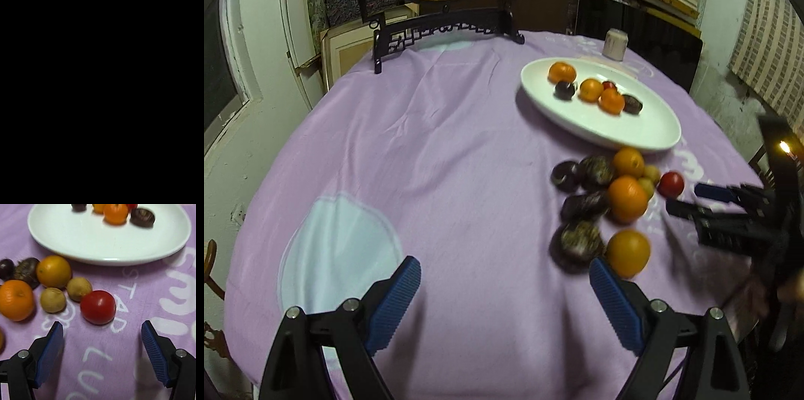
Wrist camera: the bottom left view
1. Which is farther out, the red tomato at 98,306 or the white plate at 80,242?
the white plate
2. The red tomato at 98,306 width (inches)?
1.3 in
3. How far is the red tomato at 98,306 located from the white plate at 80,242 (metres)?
0.108 m
